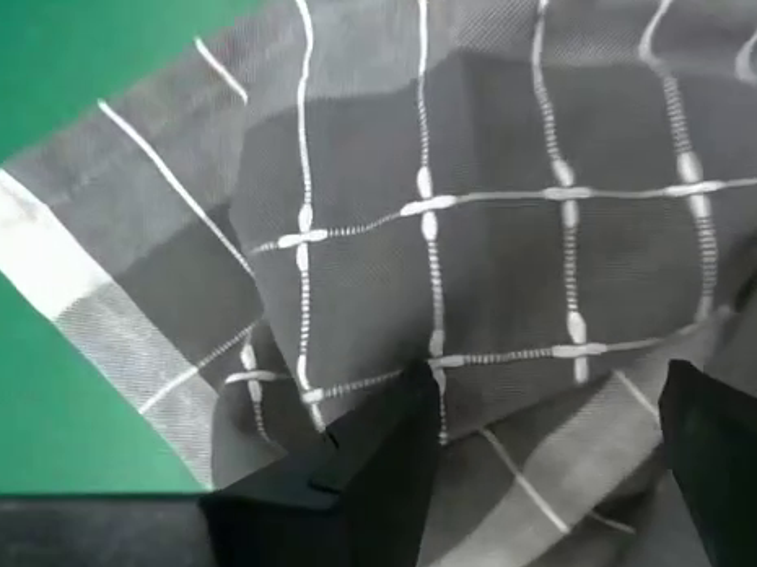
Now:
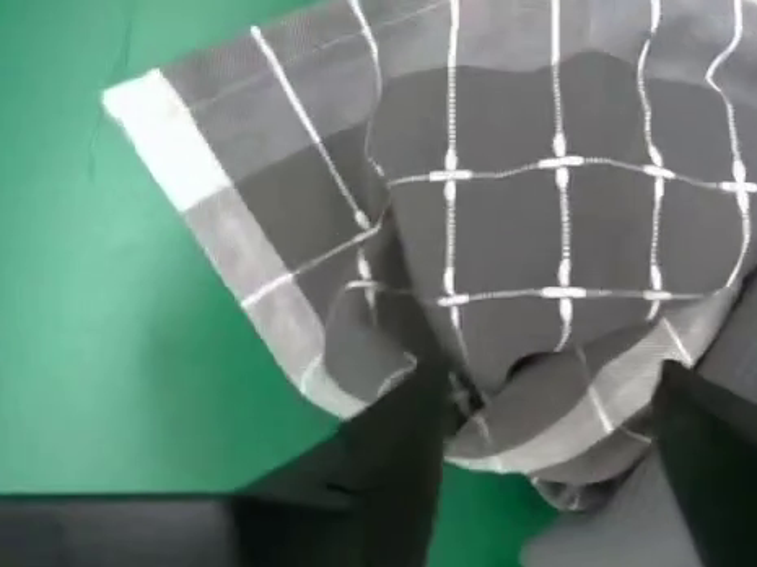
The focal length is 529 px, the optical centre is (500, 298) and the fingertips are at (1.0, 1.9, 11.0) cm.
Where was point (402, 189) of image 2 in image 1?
[258, 261]
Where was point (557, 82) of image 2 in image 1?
[422, 99]
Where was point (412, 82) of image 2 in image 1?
[264, 130]
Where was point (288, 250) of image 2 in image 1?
[189, 341]
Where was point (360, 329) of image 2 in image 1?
[240, 433]
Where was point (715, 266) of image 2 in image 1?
[669, 297]
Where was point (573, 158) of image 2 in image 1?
[441, 199]
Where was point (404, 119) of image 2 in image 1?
[256, 177]
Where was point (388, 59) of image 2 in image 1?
[251, 104]
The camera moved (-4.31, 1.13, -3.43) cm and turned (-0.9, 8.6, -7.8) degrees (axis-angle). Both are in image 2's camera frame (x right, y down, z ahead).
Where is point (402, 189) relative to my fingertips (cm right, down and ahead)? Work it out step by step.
Match in image 1: (258, 261)
Lens distortion: small
With the camera's turn undone = (258, 261) rotated by (0.9, -8.6, 7.8) degrees = (163, 208)
Disparity in x = 163 - 402 = -239 px
Pixels from centre = 163 - 500 = -337 px
Depth = (focal length · move right - pixels from centre · move ahead) / disparity = (529 · (-4.31) - (-337) · (-3.43)) / (-239) = (-2279.99 - 1155.91) / (-239) = -3435.9 / (-239) = 14.4 cm
Right of the camera = (x - centre x) · depth / focal length = (402 - 500) · 14.4 / 529 = -2.7 cm
Down from the camera = (y - centre y) · depth / focal length = (189 - 298) · 14.4 / 529 = -3.0 cm
Offset = (right, down, depth) - fingertips = (-2.7, -3.0, 14.4) - (1.0, 1.9, 11.0) = (-3.7, -4.9, 3.4) cm
Between the fingers? no
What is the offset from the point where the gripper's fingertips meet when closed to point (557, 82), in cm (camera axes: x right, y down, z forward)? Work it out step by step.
Match in image 1: (422, 99)
Lens distortion: small
With the camera's turn undone = (422, 99) rotated by (0.9, -8.6, 7.8) degrees = (368, 69)
Disparity in x = 368 - 557 = -189 px
Pixels from centre = 368 - 500 = -132 px
Depth = (focal length · move right - pixels from centre · move ahead) / disparity = (529 · (-4.31) - (-132) · (-3.43)) / (-189) = (-2279.99 - 452.76) / (-189) = -2732.75 / (-189) = 14.5 cm
Right of the camera = (x - centre x) · depth / focal length = (557 - 500) · 14.5 / 529 = 1.6 cm
Down from the camera = (y - centre y) · depth / focal length = (82 - 298) · 14.5 / 529 = -5.9 cm
Offset = (right, down, depth) - fingertips = (1.6, -5.9, 14.5) - (1.0, 1.9, 11.0) = (0.6, -7.8, 3.5) cm
Between the fingers? no
